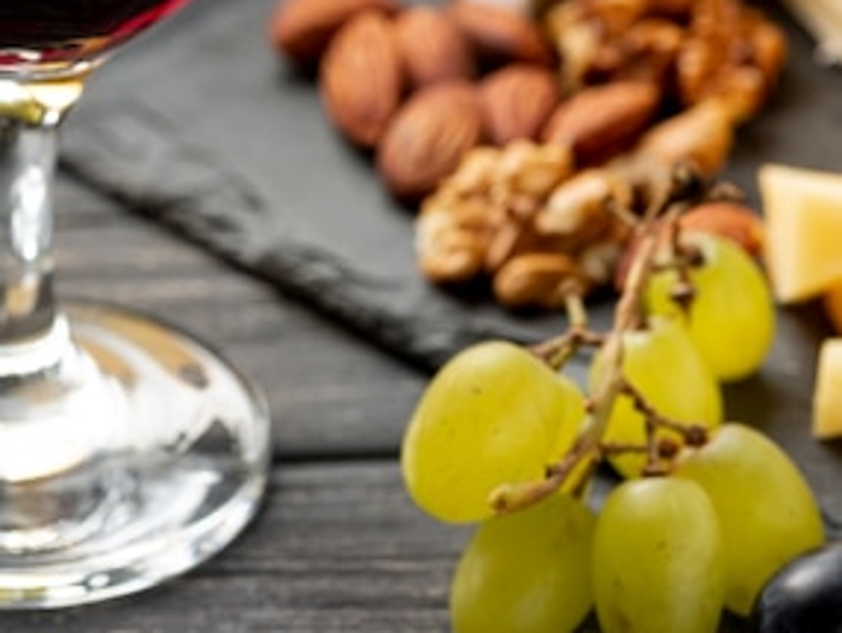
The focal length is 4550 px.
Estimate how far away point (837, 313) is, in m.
0.627
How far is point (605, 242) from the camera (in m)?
0.638
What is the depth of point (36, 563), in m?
0.578
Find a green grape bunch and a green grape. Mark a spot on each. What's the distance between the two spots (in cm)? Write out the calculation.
Green grape bunch: at (613, 466), depth ≈ 58.4 cm
Green grape: at (752, 507), depth ≈ 56.6 cm
Offset in the image plane ≈ 1.6 cm
Depth offset = 58.4 − 56.6 = 1.8 cm
Distance = √(offset in the image plane² + depth offset²) = √(1.6² + 1.8²) = 2.4 cm
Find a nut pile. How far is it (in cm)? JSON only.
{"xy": [537, 110], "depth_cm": 66.6}
